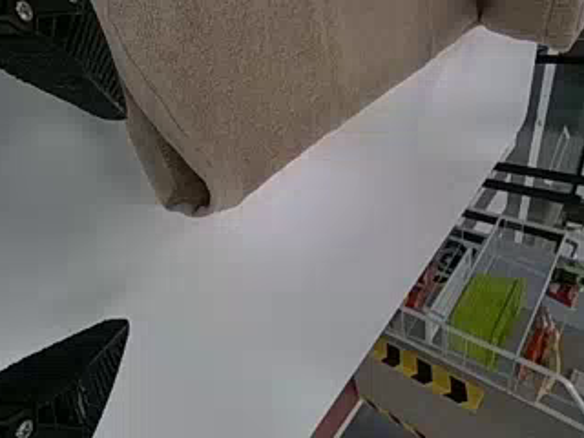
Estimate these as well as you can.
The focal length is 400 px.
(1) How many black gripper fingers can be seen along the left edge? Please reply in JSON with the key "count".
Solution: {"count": 2}
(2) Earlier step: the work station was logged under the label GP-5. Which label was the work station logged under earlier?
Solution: GP-5
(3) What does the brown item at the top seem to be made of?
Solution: It seems to be made of soft, fuzzy fabric.
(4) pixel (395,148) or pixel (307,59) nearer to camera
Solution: Pixel (307,59), I think.
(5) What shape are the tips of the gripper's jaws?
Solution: They taper to a blunt, wedge-like point.
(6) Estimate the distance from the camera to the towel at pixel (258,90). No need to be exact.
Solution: Maybe 29 centimeters.
